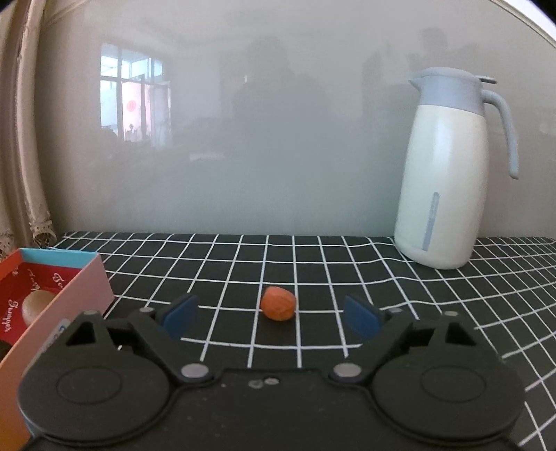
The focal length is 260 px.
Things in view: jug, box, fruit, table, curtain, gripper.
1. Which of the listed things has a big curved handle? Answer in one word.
Jug
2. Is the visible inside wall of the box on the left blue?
Yes, it's a teal blue.
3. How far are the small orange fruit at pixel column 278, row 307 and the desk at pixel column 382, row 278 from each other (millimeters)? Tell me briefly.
It's about 141 mm.
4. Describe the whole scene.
A small round orange fruit sits on a dark table with a pattern of pale lines. A tall white jug stands to the right and a pink box is at the left edge, with a shiny grey panel behind the table. The black gripper shows along the bottom of the photo.
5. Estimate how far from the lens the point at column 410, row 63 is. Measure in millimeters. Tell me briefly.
That's 301 mm.
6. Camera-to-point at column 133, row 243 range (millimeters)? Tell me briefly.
Roughly 374 mm from the viewpoint.
